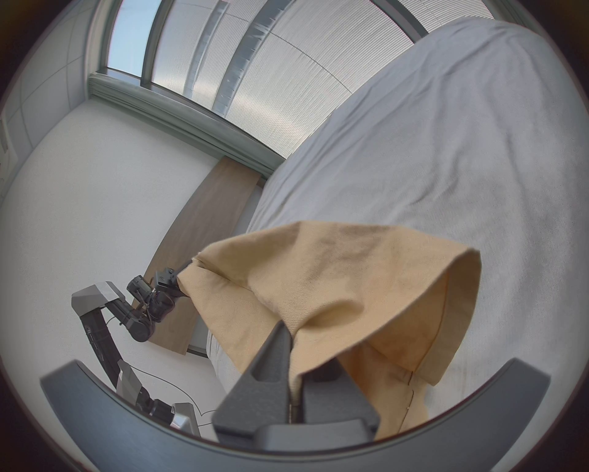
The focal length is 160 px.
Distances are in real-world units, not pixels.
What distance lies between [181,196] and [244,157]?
0.62 m

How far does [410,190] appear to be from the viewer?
0.663 ft

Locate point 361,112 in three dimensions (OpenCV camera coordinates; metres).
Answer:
(0.249, -0.455, 0.467)

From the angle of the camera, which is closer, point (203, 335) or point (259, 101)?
point (203, 335)

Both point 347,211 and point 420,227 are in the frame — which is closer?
point 420,227

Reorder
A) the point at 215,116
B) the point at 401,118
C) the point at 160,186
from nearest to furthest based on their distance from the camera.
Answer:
the point at 401,118, the point at 160,186, the point at 215,116

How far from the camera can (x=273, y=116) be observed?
1063 mm

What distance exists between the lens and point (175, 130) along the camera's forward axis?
104.1 centimetres

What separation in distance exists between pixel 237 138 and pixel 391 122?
1.20m

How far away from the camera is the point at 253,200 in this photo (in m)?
1.33

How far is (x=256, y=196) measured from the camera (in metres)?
1.36

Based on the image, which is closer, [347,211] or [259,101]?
[347,211]

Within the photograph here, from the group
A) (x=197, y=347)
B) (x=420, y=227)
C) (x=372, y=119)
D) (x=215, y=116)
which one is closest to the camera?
(x=420, y=227)

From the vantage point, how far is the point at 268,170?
1.37 m

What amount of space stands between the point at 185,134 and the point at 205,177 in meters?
0.50

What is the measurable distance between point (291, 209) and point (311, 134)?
78.4cm

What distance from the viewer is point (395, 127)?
0.926ft

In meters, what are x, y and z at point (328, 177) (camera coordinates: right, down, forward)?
(0.102, -0.176, 0.453)

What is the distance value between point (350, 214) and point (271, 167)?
48.31 inches

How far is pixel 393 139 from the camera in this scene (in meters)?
0.28

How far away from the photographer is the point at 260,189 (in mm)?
1407

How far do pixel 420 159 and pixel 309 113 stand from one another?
112.8cm

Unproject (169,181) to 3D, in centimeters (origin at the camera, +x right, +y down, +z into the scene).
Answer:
(-98.0, -42.8, 100.5)
